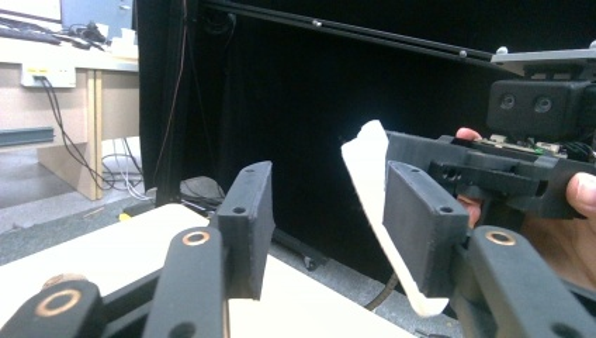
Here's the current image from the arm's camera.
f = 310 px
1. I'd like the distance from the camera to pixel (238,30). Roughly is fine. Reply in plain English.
Approximately 1.4 m.
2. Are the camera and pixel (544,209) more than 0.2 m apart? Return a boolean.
False
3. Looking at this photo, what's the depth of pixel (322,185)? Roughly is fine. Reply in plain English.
Roughly 1.3 m.
